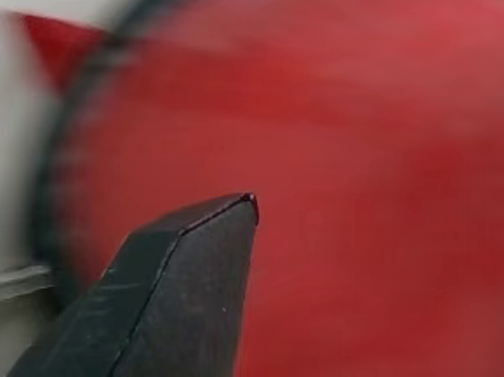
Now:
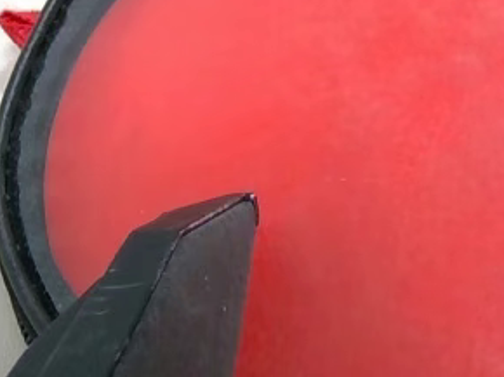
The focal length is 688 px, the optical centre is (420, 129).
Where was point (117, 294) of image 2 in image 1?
on the gripper
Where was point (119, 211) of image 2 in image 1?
hidden
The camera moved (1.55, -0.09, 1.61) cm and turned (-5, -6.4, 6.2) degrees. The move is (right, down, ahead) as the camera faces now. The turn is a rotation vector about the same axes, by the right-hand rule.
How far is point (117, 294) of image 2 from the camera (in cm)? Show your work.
In image 1: it moves with the camera, so can't triangulate
Depth ≈ 6.8 cm
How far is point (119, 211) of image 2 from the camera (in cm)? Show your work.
In image 1: hidden, so can't triangulate
Depth ≈ 11.2 cm
